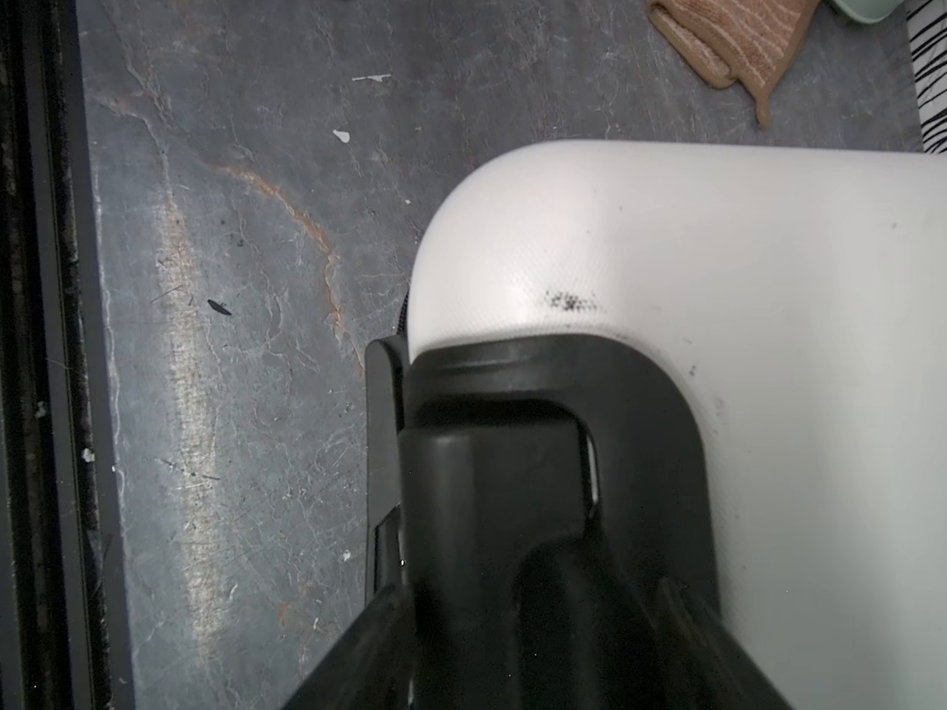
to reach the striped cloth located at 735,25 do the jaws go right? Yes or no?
yes
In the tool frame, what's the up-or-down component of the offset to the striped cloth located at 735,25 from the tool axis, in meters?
up 0.163
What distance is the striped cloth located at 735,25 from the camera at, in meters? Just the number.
0.361
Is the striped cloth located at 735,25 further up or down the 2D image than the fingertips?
up
